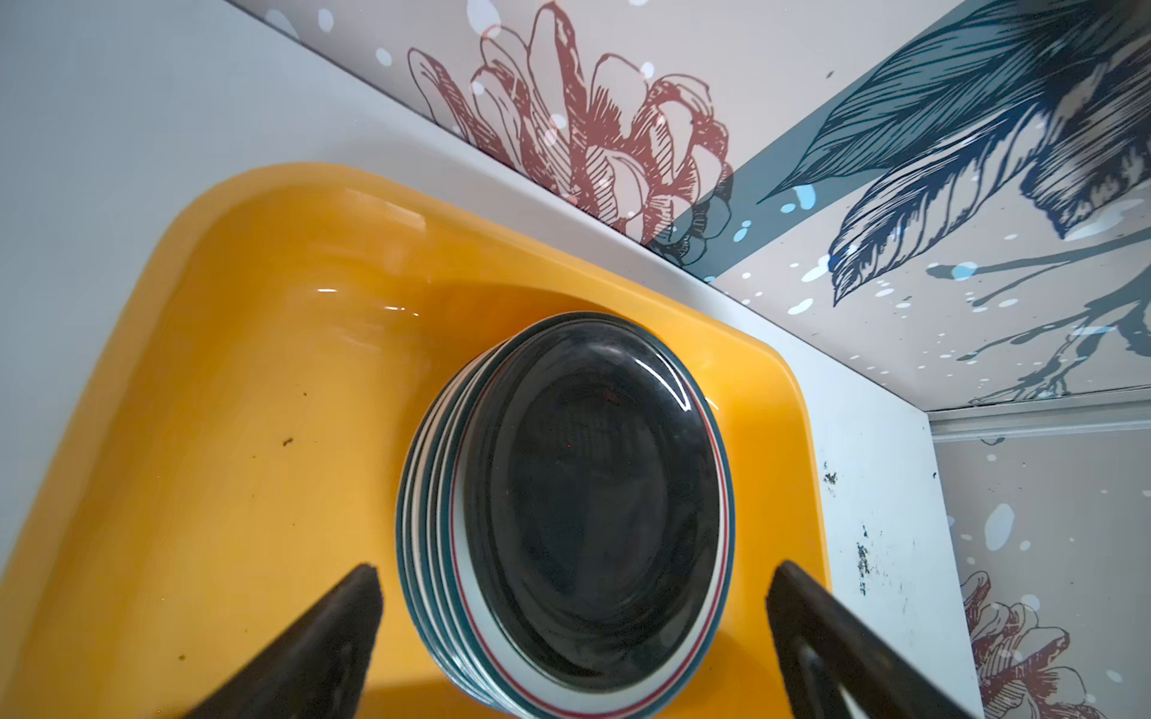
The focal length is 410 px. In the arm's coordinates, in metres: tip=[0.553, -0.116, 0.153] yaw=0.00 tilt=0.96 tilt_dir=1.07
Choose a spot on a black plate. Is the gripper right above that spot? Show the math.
Black plate: at (589, 455)
Going straight down, the gripper lands at: (453, 554)
Error right in the picture ≈ 0.062 m
Error up in the picture ≈ 0.036 m
Picture right, in the arm's axes = (cos(yaw), sin(yaw)) = (cos(0.00), sin(0.00)) = (1.000, 0.000)
Picture up, in the arm's axes = (-sin(yaw), cos(yaw)) = (0.000, 1.000)
Move = error right × picture right + error up × picture up = 0.062 × (1.000, 0.000) + 0.036 × (0.000, 1.000) = (0.062, 0.036) m
New position = tip + move = (0.553, -0.116) + (0.062, 0.036) = (0.615, -0.080) m
Distance to move = √(0.062² + 0.036²) = 0.072 m
Lined up (within 0.02 m)? 0.072 ≥ 0.02, so no
